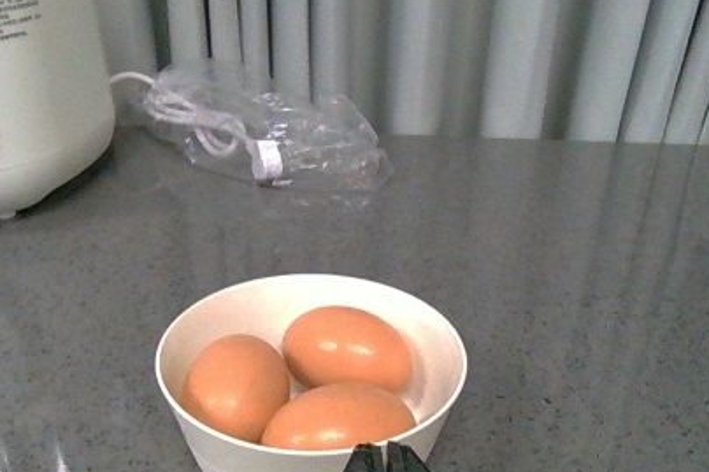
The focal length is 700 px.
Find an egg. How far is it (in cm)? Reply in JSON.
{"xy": [341, 414], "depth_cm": 23.7}
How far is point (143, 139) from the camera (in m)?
0.635
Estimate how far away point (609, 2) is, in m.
0.598
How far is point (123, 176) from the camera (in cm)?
55.8
